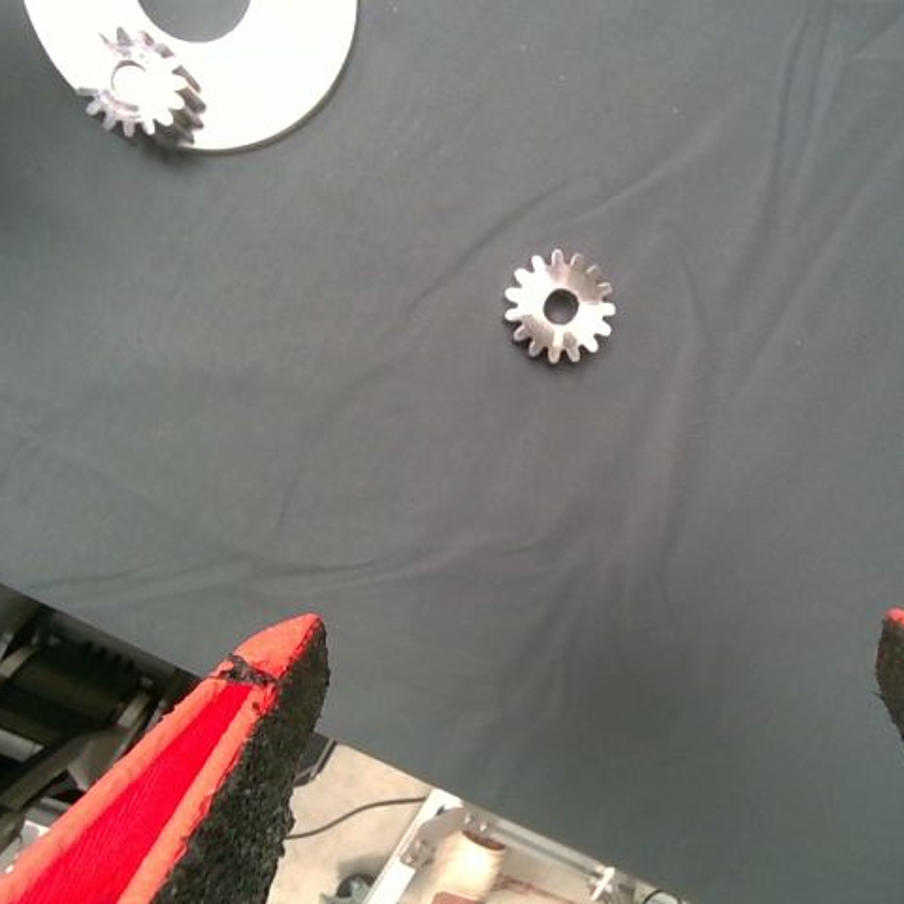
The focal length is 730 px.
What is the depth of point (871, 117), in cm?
36.2
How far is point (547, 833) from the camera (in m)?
0.390
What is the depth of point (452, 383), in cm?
35.3
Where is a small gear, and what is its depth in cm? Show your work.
Position in the image: (569, 283)
Endpoints: (539, 256), (580, 355)
Span in the image = sqrt((580 - 539)^2 + (355 - 256)^2) = 107 px
Real span ≈ 4.8 cm
Depth = focal length * real span / span in the image = 730 * 4.8 / 107 = 32.7 cm
